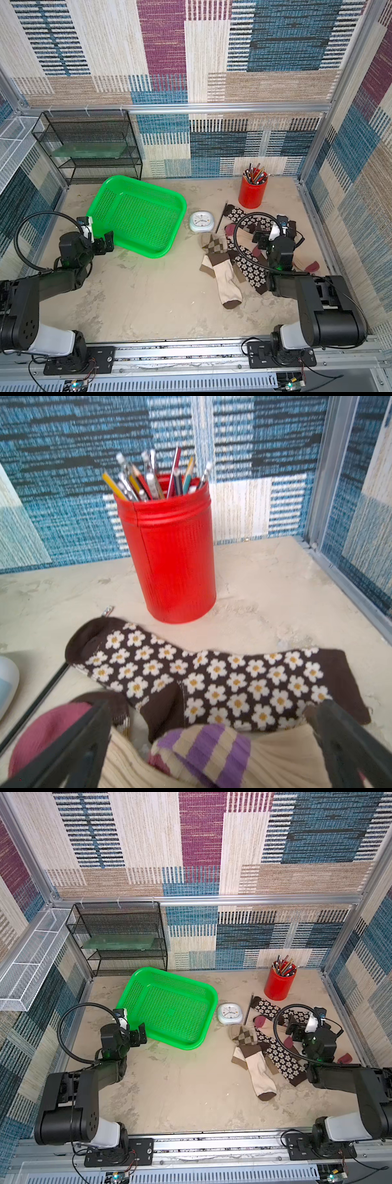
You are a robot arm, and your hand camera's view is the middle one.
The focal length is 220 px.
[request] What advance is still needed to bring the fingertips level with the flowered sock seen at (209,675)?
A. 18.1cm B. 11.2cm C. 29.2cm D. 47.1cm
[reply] B.
